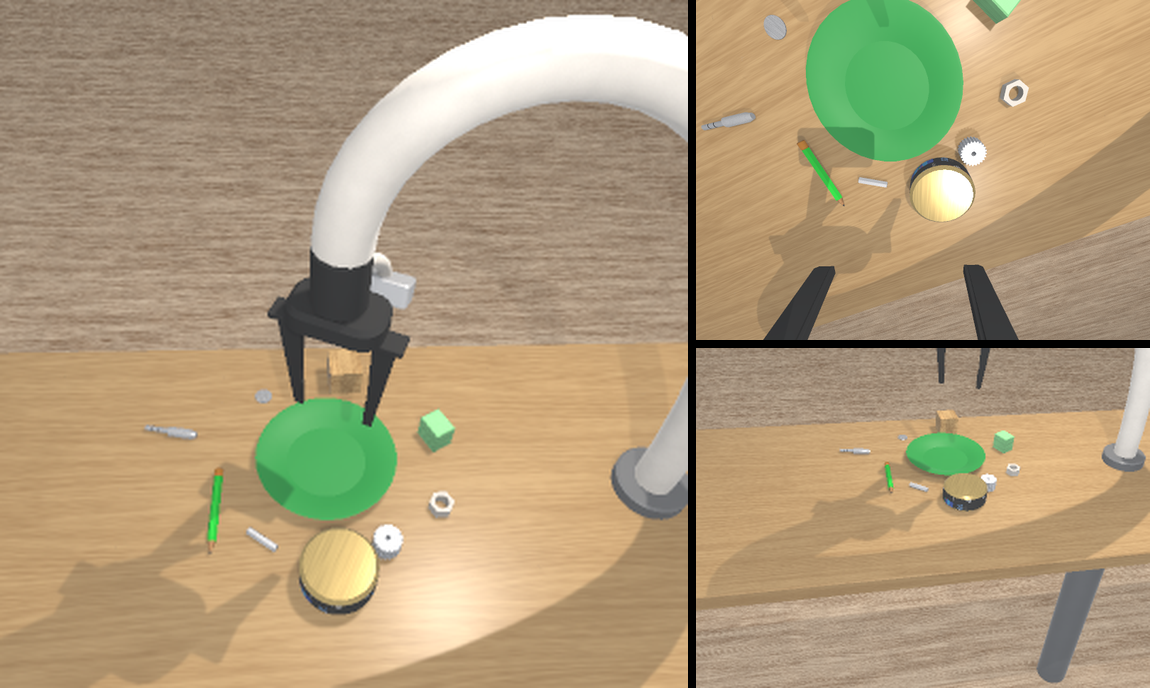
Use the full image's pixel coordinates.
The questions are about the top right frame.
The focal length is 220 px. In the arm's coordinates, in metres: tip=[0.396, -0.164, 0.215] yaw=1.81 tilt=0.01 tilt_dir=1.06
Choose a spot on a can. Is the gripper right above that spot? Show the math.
Can: at (941, 190)
Where the gripper would land: (910, 143)
Gap right in the image: about 0.038 m
Gap up in the image: about -0.055 m
Image right, in the arm's axes = (cos(yaw), sin(yaw)) = (cos(1.81), sin(1.81)) = (-0.237, 0.972)
Image up, in the arm's axes = (-sin(yaw), cos(yaw)) = (-0.972, -0.237)
Move = gap right * image right + gap up * image up = 0.038 * (-0.237, 0.972) + (-0.055) * (-0.972, -0.237) = (0.044, 0.050) m
Target = tip + move = (0.396, -0.164) + (0.044, 0.050) = (0.440, -0.114) m
Length of the move = sqrt(0.044^2 + 0.050^2) = 0.067 m
Lined up (within 0.02 m)? 0.067 >= 0.02, so no
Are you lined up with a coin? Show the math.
Coin: at (774, 27)
Where the gripper would land: (910, 143)
Gap right in the image: about -0.138 m
Gap up in the image: about 0.124 m
Image right, in the arm's axes = (cos(yaw), sin(yaw)) = (cos(1.81), sin(1.81)) = (-0.237, 0.972)
Image up, in the arm's axes = (-sin(yaw), cos(yaw)) = (-0.972, -0.237)
Move = gap right * image right + gap up * image up = -0.138 * (-0.237, 0.972) + 0.124 * (-0.972, -0.237) = (-0.088, -0.164) m
Target = tip + move = (0.396, -0.164) + (-0.088, -0.164) = (0.308, -0.328) m
Length of the move = sqrt((-0.088)^2 + (-0.164)^2) = 0.186 m
Lined up (within 0.02 m)? 0.186 >= 0.02, so no
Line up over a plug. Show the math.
Plug: at (731, 121)
Where the gripper would land: (910, 143)
Gap right in the image: about -0.210 m
Gap up in the image: about 0.029 m
Image right, in the arm's axes = (cos(yaw), sin(yaw)) = (cos(1.81), sin(1.81)) = (-0.237, 0.972)
Image up, in the arm's axes = (-sin(yaw), cos(yaw)) = (-0.972, -0.237)
Move = gap right * image right + gap up * image up = -0.210 * (-0.237, 0.972) + 0.029 * (-0.972, -0.237) = (0.022, -0.211) m
Target = tip + move = (0.396, -0.164) + (0.022, -0.211) = (0.418, -0.375) m
Length of the move = sqrt(0.022^2 + (-0.211)^2) = 0.212 m
Already lined up (within 0.02 m)? 0.212 >= 0.02, so no
